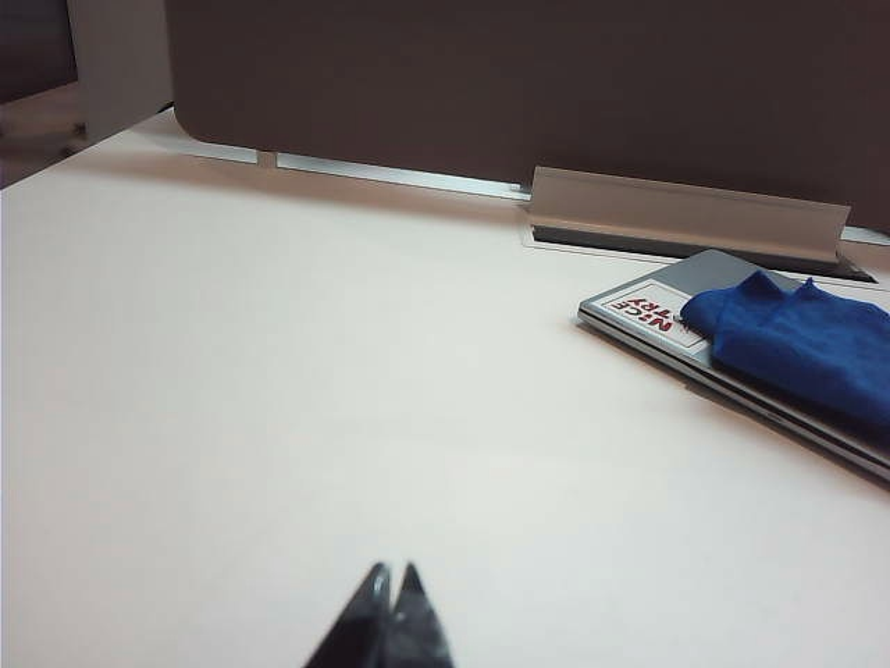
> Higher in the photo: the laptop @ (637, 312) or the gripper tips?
the laptop @ (637, 312)
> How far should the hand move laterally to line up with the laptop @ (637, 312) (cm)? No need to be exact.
right: 15
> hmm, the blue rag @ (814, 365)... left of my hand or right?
right
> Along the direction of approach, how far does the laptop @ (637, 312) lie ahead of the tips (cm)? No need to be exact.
38
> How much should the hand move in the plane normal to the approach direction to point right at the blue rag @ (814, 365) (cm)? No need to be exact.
right: 23, down: 13
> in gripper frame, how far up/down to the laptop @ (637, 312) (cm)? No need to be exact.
down: 14
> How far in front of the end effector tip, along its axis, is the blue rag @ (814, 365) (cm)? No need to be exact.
27
